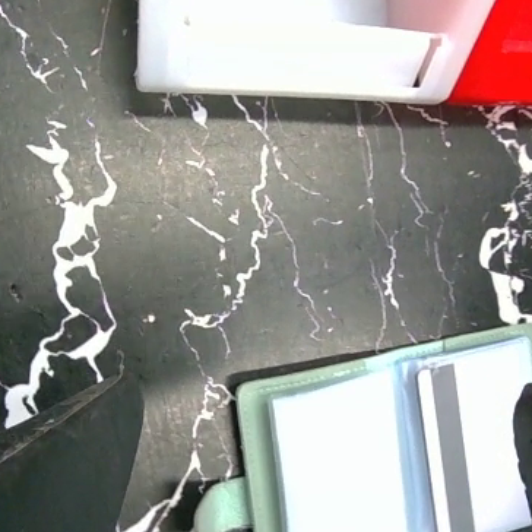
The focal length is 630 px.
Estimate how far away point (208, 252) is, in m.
0.253
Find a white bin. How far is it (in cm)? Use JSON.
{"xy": [314, 28], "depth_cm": 21.4}
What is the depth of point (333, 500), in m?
0.263
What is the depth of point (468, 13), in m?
0.223
